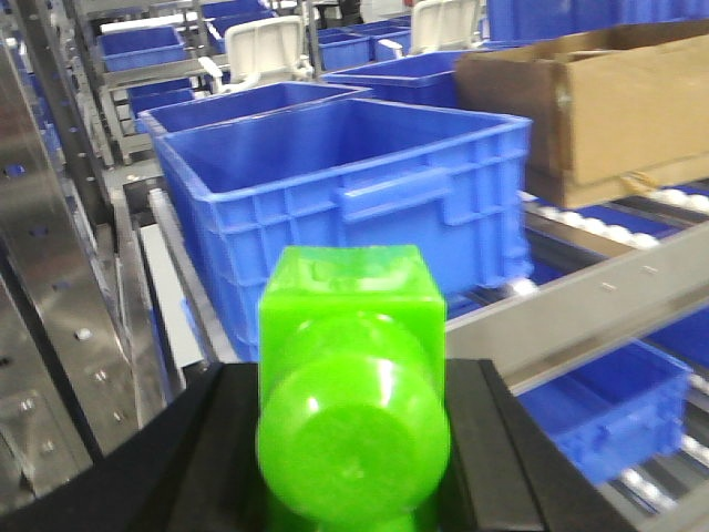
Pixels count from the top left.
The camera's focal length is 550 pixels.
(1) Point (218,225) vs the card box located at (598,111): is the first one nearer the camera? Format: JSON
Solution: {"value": true}
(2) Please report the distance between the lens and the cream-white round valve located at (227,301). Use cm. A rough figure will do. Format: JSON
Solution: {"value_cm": null}
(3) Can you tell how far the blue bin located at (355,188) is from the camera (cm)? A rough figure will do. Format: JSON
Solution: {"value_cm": 45}
